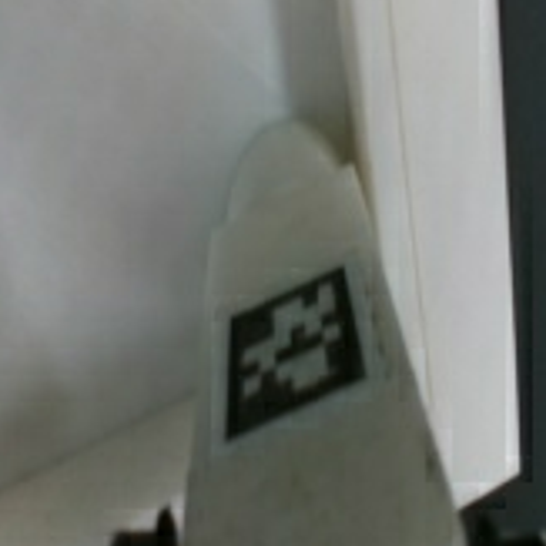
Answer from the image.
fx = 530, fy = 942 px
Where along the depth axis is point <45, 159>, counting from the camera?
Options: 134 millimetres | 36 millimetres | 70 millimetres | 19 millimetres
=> 134 millimetres
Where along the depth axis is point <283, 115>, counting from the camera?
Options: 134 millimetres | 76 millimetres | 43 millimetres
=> 134 millimetres
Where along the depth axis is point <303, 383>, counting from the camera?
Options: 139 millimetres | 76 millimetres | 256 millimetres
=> 76 millimetres
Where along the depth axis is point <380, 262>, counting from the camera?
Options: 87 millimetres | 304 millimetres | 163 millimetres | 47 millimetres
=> 87 millimetres
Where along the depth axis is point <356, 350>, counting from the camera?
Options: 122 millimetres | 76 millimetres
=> 76 millimetres
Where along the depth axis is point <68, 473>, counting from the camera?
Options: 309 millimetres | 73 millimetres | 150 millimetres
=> 150 millimetres
